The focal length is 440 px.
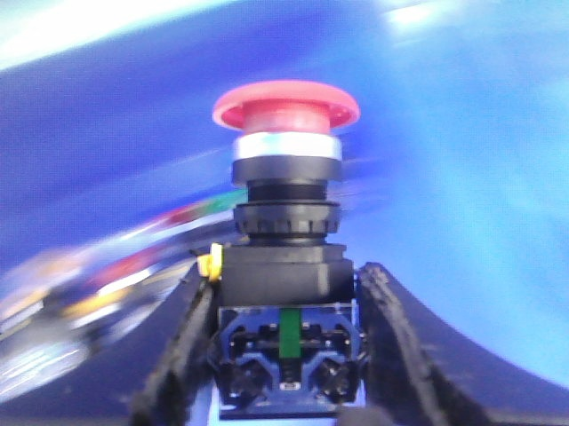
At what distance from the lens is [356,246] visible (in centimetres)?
32.1

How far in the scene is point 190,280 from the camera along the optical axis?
0.11 m

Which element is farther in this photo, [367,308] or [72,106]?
[72,106]

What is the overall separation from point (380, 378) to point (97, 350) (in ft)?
0.94

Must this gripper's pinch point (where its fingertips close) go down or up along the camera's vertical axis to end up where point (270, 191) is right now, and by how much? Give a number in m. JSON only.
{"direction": "up", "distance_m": 0.034}

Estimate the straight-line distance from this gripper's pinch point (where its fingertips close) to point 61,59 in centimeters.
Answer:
18.4

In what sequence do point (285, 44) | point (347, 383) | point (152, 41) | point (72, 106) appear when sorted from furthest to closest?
point (285, 44)
point (72, 106)
point (152, 41)
point (347, 383)

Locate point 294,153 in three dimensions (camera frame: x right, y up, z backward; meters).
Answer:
(0.002, 0.011, -0.112)

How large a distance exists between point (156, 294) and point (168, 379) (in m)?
0.26

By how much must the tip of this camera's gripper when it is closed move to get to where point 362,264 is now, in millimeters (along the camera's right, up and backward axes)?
(56, -18, -200)

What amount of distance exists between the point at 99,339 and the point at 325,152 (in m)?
0.26

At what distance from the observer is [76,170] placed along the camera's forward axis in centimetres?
32.0

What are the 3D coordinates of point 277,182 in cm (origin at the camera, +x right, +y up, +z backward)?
(-0.2, 0.3, -11.4)

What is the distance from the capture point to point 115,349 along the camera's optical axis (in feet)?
0.25

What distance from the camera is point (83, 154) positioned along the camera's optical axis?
0.998ft

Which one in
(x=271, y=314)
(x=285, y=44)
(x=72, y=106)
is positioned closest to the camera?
(x=271, y=314)

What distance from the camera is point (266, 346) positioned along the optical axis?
74mm

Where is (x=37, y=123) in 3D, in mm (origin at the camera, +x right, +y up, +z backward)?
(-144, 41, -258)

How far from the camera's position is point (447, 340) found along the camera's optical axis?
8.0cm

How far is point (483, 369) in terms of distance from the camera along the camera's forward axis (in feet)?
0.22

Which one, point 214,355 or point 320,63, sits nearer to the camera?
point 214,355

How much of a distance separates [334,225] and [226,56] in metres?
0.18

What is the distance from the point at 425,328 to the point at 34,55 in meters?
0.22

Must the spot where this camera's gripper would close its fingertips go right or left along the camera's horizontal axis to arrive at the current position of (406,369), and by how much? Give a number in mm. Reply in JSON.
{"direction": "right", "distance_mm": 22}

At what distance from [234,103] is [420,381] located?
0.08 metres

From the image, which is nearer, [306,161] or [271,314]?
[271,314]

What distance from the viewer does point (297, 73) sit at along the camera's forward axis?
30.9 cm
